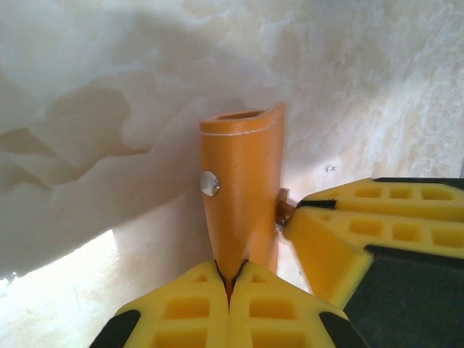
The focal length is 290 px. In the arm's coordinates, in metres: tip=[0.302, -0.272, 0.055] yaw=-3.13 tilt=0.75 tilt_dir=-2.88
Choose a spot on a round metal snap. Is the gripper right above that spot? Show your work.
Round metal snap: pixel (209, 183)
Going straight down, the gripper lands at: (166, 236)
Gap right in the image: about -0.008 m (measured in the arm's xy plane; from this camera angle, the point appears right of the landing spot)
Gap up in the image: about 0.035 m
Image right, in the arm's axes = (cos(yaw), sin(yaw)) = (cos(-3.13), sin(-3.13)) = (-1.000, -0.012)
Image up, in the arm's axes = (-sin(yaw), cos(yaw)) = (0.012, -1.000)
Move = gap right * image right + gap up * image up = -0.008 * (-1.000, -0.012) + 0.035 * (0.012, -1.000) = (0.008, -0.035) m
Goal = tip + move = (0.302, -0.272) + (0.008, -0.035) = (0.310, -0.307) m
Length of the move = sqrt(0.008^2 + (-0.035)^2) = 0.036 m
Lined up (within 0.02 m)? 0.036 >= 0.02, so no
